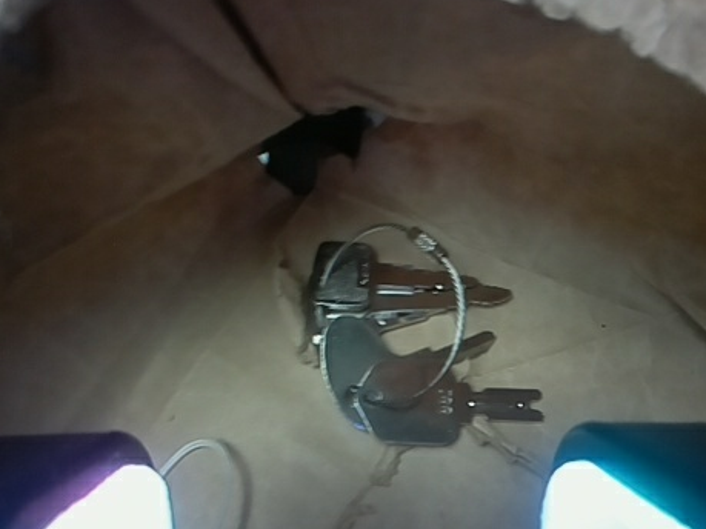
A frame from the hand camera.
Under 69 mm from the camera, the paper bag seen at (571, 163)?
Answer: no
Give me the range from the camera to the point at (173, 286). In mm, please. A rough figure will do.
Answer: 158 mm from the camera.
How much distance separates the camera from the point at (699, 237)? In mm, please. A rough figure will do.
Answer: 131 mm, roughly.
